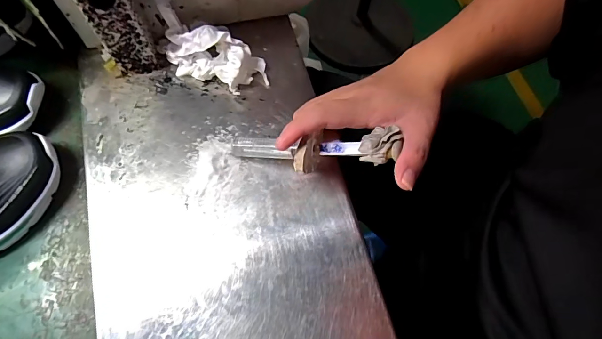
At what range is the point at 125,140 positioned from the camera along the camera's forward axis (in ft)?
1.166

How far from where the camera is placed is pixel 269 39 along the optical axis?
0.413 metres

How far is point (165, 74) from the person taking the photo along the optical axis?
0.387 meters

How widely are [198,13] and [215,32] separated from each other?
0.053 m

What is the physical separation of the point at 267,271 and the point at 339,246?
0.224 feet

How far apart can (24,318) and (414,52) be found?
0.425 meters

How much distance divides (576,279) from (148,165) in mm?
378

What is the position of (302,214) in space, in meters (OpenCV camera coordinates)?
(0.002, 0.042, 0.336)

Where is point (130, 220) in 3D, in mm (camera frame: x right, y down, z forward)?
(-157, 47, 330)

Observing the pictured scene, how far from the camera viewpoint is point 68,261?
1.112 feet

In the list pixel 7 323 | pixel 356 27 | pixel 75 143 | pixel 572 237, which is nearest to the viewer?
pixel 572 237

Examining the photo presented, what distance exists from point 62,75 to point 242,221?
0.277 metres

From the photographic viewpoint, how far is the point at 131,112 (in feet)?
1.202

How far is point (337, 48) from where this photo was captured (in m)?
1.304

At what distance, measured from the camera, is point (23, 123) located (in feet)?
1.176

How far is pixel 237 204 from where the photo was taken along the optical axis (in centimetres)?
33.5

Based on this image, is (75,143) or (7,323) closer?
(7,323)

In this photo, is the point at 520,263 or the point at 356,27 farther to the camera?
the point at 356,27

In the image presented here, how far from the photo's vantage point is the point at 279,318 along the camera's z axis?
30.0 centimetres

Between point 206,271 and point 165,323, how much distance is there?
51mm

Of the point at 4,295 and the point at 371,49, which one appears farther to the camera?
the point at 371,49

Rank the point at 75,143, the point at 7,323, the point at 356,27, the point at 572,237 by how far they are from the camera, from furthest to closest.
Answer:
the point at 356,27
the point at 75,143
the point at 7,323
the point at 572,237

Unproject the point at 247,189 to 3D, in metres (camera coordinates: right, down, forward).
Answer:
(-0.051, 0.018, 0.341)
